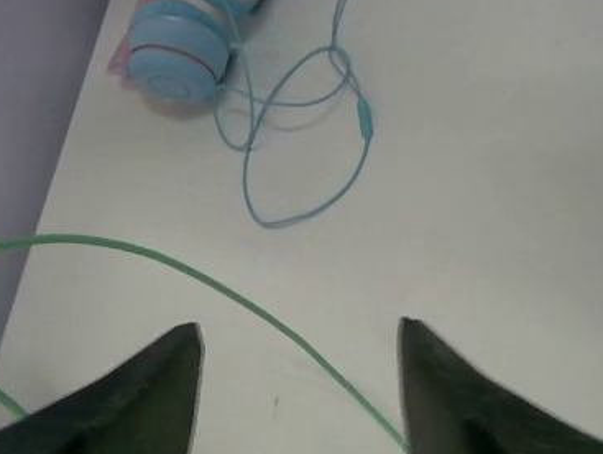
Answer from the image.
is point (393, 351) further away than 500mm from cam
No
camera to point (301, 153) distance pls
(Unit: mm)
It's 450mm away.
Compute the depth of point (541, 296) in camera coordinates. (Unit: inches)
It's about 12.0in away.
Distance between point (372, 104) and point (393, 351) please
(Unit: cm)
15.8cm or so.
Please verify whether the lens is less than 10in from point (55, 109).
No
